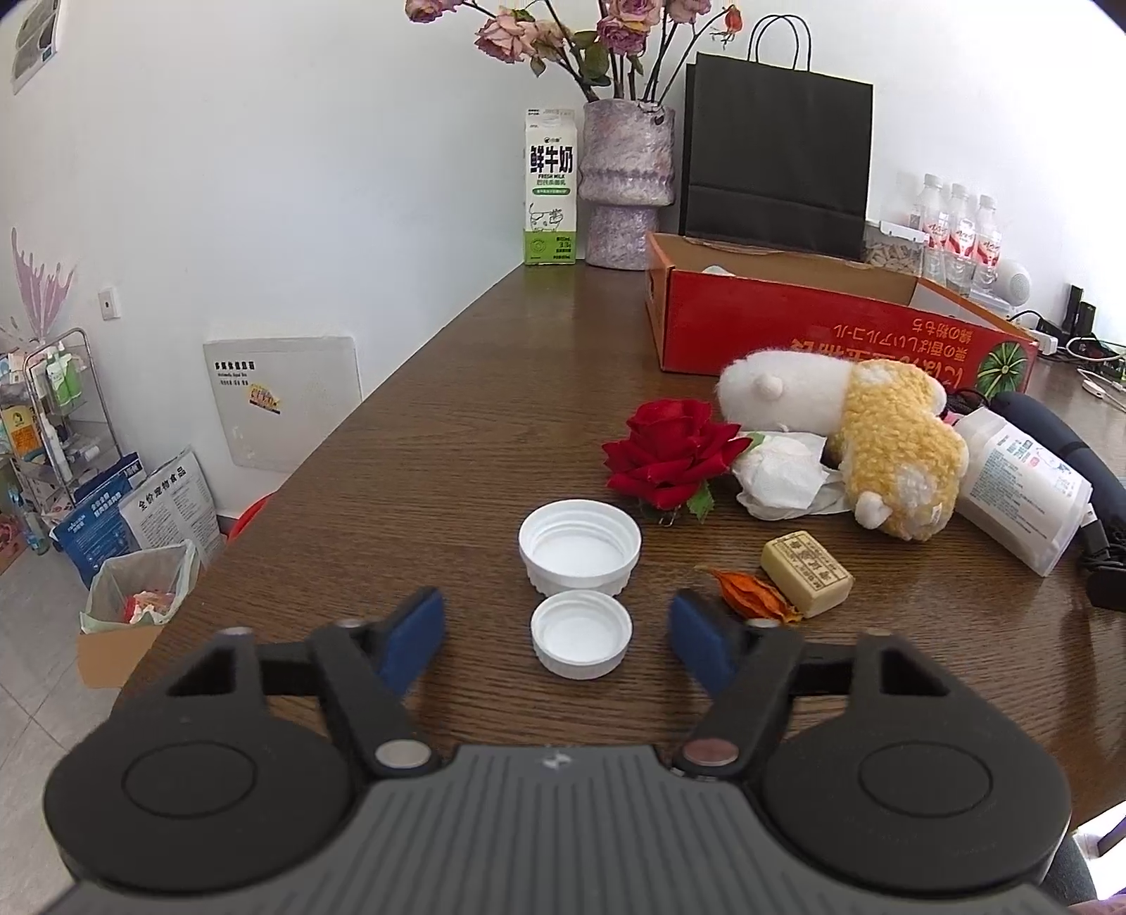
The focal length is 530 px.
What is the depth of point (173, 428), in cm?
114.4
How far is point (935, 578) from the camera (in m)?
0.178
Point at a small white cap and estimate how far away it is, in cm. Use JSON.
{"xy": [580, 630], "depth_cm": 15.5}
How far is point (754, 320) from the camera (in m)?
0.323
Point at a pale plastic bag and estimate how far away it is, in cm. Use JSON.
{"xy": [169, 570], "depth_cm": 79.5}
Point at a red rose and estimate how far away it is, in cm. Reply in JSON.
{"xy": [674, 449], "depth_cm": 20.5}
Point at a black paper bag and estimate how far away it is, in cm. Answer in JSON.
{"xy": [775, 141], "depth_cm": 56.6}
